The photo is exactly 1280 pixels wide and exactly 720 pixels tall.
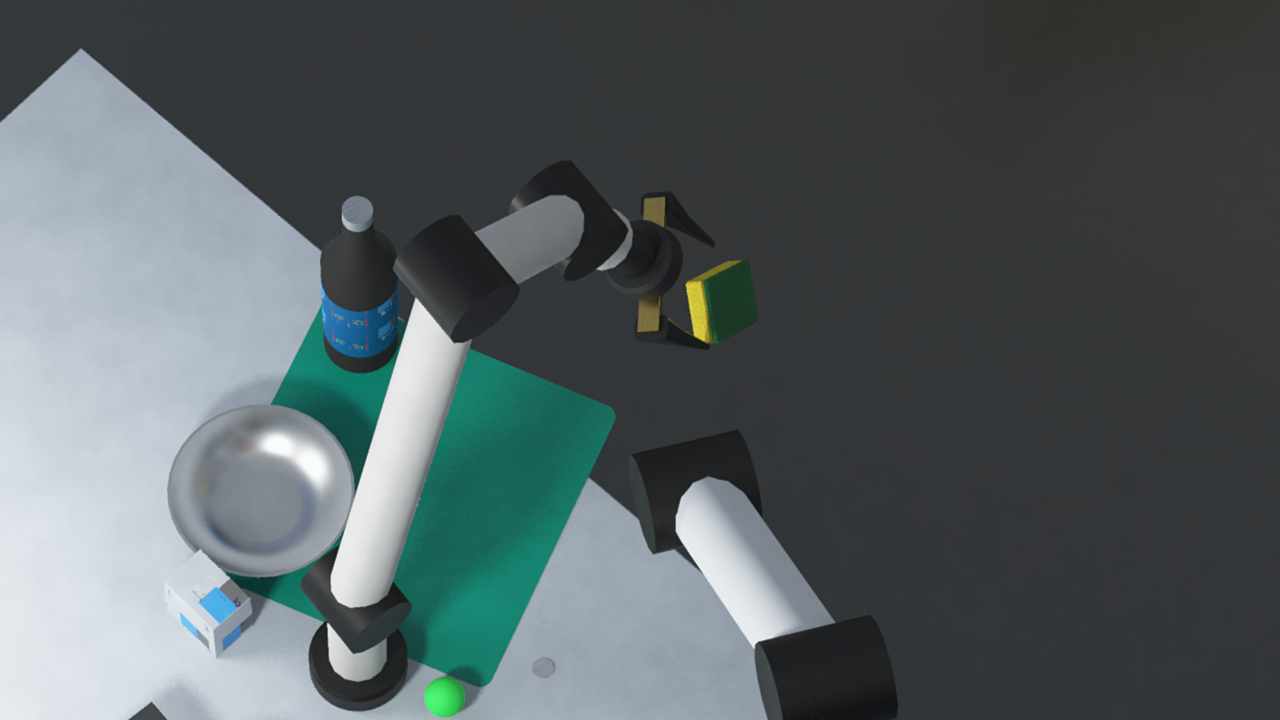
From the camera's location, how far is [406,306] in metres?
5.539

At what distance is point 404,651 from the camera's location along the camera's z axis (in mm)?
4526

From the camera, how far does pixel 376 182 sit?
5.605m

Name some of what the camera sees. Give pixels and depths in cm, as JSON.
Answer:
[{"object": "ball", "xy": [444, 697], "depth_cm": 450.4}, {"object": "bottle", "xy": [359, 292], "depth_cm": 450.9}]

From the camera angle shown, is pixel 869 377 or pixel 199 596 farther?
pixel 869 377

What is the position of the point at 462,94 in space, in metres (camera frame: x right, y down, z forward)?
(-0.218, -0.325, 5.659)

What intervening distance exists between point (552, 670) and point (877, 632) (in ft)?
2.635

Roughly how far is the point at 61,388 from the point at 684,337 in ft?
2.357

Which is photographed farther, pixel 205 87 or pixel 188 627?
pixel 205 87

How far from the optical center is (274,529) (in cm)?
460.4

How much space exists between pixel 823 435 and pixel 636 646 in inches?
38.00

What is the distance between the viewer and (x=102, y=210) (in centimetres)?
474.4

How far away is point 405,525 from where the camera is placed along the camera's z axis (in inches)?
166.11

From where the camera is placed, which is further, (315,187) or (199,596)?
(315,187)

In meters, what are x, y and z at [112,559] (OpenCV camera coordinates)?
(-0.524, 0.198, 4.588)

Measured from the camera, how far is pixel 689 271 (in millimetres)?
5575

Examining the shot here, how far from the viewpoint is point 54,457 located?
463.0 centimetres

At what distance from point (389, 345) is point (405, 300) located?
0.891 metres
